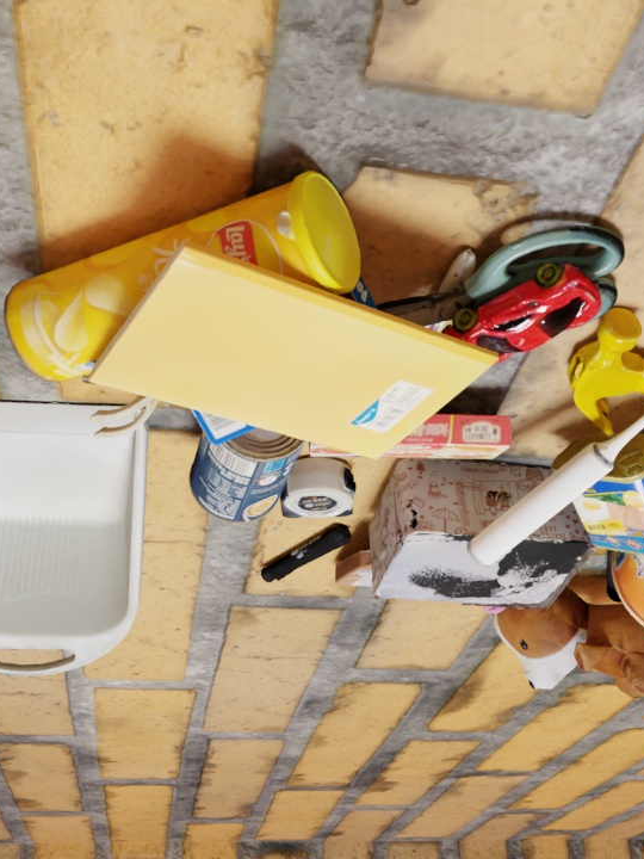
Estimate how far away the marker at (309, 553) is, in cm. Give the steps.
Edge pixels: (261, 577), (349, 527)
Real span parallel to the image plane ~ 10.1 cm
Span in the image = sqrt((349 - 261)**2 + (577 - 527)**2) = 101 px
Focal length ~ 1090 px
Depth = focal length * real span / span in the image = 1090 * 10.1 / 101 = 109.0 cm
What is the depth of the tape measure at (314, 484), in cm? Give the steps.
Edge pixels: (283, 490), (355, 490)
Real span parallel to the image plane ~ 6.3 cm
Span in the image = 355 - 283 = 72 px
Depth = focal length * real span / span in the image = 1090 * 6.3 / 72 = 95.4 cm
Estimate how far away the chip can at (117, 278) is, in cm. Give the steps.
Edge pixels: (8, 334), (355, 226)
Real span parallel to the image plane ~ 21.9 cm
Span in the image = sqrt((355 - 8)**2 + (334 - 226)**2) = 363 px
Depth = focal length * real span / span in the image = 1090 * 21.9 / 363 = 65.8 cm
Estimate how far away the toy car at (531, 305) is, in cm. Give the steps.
Edge pixels: (468, 343), (591, 279)
Real span parallel to the image plane ~ 8.9 cm
Span in the image = sqrt((591 - 468)**2 + (343 - 279)**2) = 139 px
Depth = focal length * real span / span in the image = 1090 * 8.9 / 139 = 69.8 cm
